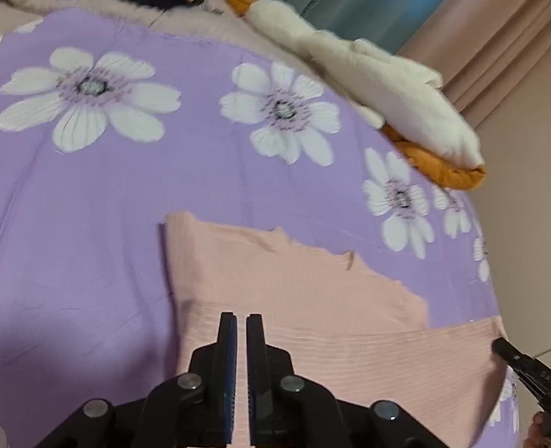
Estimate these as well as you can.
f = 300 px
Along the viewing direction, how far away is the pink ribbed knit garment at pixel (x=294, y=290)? Close to 30.4 cm.
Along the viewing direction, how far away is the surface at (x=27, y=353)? Close to 13.2 cm.
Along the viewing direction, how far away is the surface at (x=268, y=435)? Close to 6.0 cm.
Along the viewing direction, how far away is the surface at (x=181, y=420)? Close to 5.9 cm.
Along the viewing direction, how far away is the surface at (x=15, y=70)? Close to 24.4 cm.
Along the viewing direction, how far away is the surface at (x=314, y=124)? Close to 54.7 cm.
